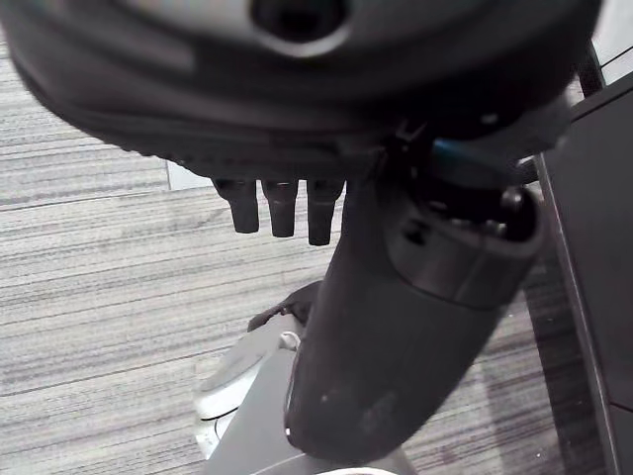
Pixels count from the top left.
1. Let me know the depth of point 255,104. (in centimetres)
4.7
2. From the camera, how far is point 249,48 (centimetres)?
3.9
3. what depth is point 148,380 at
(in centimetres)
55.9
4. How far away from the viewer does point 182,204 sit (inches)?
23.5
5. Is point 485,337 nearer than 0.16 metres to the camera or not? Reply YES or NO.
YES
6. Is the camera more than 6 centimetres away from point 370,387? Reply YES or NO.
YES
